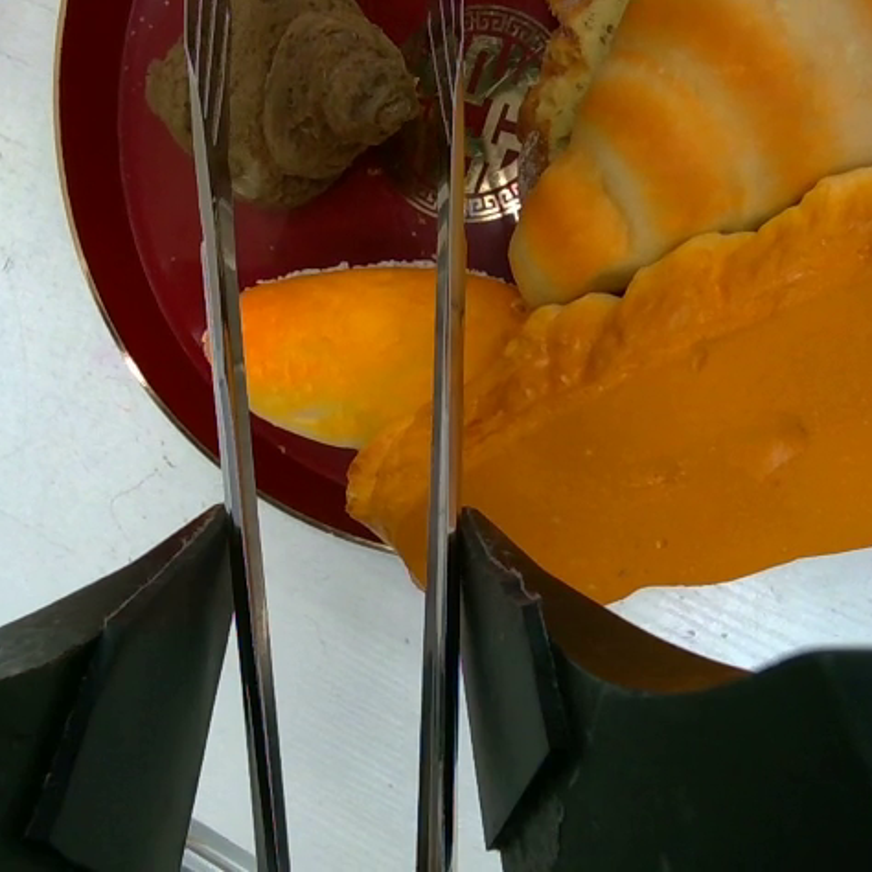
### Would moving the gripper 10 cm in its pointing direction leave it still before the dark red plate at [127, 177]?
yes

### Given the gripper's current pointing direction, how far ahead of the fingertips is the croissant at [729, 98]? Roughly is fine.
approx. 8 cm

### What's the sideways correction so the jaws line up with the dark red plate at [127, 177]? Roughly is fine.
left: 9 cm

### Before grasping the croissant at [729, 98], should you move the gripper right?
yes

